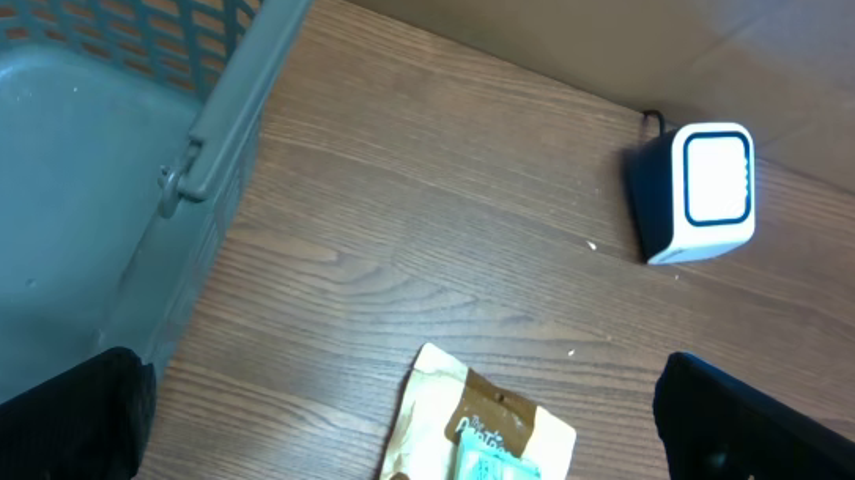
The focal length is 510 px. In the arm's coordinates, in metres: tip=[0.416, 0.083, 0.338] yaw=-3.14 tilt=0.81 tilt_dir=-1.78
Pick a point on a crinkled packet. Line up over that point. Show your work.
Crinkled packet: at (451, 402)
Where the gripper would land: (299, 373)
Gap right in the picture ≈ 0.122 m
Gap up in the picture ≈ -0.021 m
Picture right, in the arm's axes = (cos(yaw), sin(yaw)) = (cos(-3.14), sin(-3.14)) = (-1.000, -0.002)
Picture up, in the arm's axes = (-sin(yaw), cos(yaw)) = (0.002, -1.000)
Move = gap right × picture right + gap up × picture up = 0.122 × (-1.000, -0.002) + (-0.021) × (0.002, -1.000) = (-0.122, 0.021) m
Target = tip + move = (0.416, 0.083) + (-0.122, 0.021) = (0.294, 0.104) m
Length of the move = √((-0.122)² + 0.021²) = 0.124 m
Lined up before moving (within 0.02 m)? 0.124 ≥ 0.02, so no
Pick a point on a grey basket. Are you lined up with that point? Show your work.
Grey basket: at (92, 30)
Where the gripper would land: (299, 373)
Gap right in the picture ≈ -0.178 m
Gap up in the picture ≈ 0.245 m
Picture right, in the arm's axes = (cos(yaw), sin(yaw)) = (cos(-3.14), sin(-3.14)) = (-1.000, -0.002)
Picture up, in the arm's axes = (-sin(yaw), cos(yaw)) = (0.002, -1.000)
Move = gap right × picture right + gap up × picture up = -0.178 × (-1.000, -0.002) + 0.245 × (0.002, -1.000) = (0.178, -0.245) m
Target = tip + move = (0.416, 0.083) + (0.178, -0.245) = (0.594, -0.162) m
Length of the move = √(0.178² + (-0.245)²) = 0.303 m
Lined up (within 0.02 m)? 0.303 ≥ 0.02, so no
